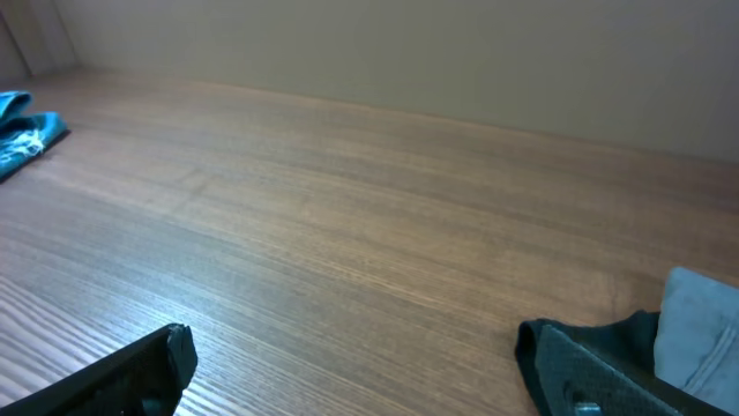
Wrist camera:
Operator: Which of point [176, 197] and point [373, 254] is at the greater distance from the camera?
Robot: point [176, 197]
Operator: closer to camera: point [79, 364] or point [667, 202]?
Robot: point [79, 364]
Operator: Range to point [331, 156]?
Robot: about 512 millimeters
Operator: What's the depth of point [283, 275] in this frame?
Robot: about 336 millimeters
